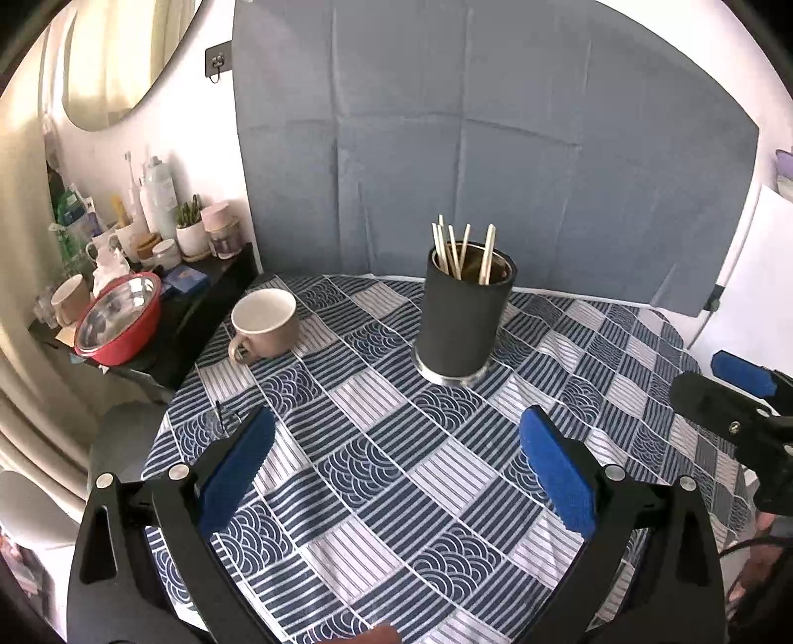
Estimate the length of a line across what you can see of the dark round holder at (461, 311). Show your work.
Physical span ≈ 19.3 cm
Opposite edges: (451, 385), (475, 243)
Apparent span = √((475 - 451)² + (385 - 243)²) = 144 px
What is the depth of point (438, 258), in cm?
36.5
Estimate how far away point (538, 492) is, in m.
0.287
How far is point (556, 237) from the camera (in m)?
0.496
